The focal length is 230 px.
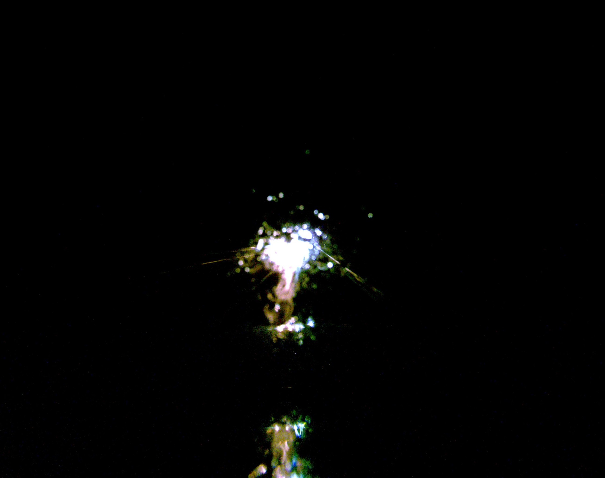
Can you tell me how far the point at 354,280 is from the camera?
333 inches

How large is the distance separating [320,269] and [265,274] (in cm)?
4841

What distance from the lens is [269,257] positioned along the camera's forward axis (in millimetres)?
35356

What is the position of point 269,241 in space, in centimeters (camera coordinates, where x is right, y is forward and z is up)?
(-688, 4117, -75)

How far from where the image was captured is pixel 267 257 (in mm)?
35265

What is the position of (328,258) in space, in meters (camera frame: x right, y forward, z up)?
(1.74, 18.26, -1.66)

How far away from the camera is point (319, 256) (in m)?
57.9

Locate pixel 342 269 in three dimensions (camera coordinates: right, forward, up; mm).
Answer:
(1806, 11610, -1602)

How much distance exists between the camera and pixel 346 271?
34.6ft

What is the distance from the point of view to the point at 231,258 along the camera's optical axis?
20801 millimetres

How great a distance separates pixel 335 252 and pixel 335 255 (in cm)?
320

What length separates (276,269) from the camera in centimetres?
1229

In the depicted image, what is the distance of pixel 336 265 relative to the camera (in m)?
13.3

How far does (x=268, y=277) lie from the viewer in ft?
30.9
